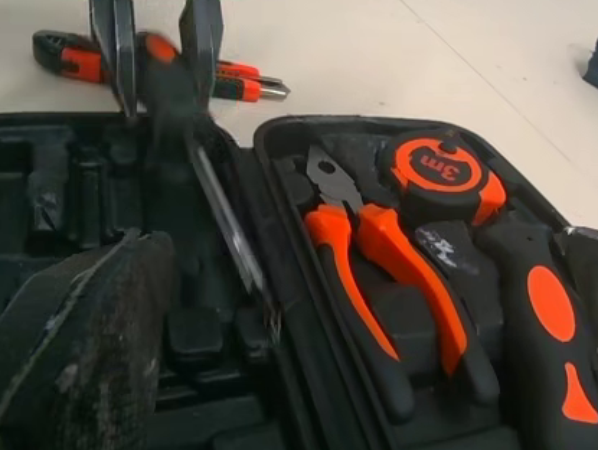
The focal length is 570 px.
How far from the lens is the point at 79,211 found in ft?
0.777

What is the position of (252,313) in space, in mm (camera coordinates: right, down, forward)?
(-16, 31, 203)

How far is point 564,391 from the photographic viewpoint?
0.190 meters

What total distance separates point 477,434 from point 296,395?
0.205 feet

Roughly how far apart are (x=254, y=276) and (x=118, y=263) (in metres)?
0.137

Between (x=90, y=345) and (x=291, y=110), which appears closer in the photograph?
(x=90, y=345)

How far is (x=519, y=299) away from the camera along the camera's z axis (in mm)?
221

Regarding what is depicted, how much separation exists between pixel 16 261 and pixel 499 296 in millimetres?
190

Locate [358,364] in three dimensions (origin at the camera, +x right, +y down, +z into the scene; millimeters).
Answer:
(20, 46, 191)

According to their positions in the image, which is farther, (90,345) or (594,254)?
(594,254)

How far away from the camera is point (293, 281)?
8.34 inches

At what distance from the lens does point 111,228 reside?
233 mm

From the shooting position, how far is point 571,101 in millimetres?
456

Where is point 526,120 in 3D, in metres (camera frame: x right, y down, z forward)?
(0.172, -0.079, 0.412)

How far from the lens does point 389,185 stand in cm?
27.7

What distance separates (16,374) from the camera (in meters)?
0.059

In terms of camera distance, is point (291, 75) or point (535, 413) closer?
point (535, 413)

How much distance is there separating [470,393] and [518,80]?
34.8 cm

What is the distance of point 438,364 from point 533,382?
0.109 feet

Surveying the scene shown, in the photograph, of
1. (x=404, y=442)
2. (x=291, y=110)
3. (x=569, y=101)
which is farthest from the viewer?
(x=569, y=101)

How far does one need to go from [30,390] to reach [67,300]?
0.013 meters

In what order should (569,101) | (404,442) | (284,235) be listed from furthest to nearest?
(569,101) > (284,235) > (404,442)

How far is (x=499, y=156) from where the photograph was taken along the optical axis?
1.003ft
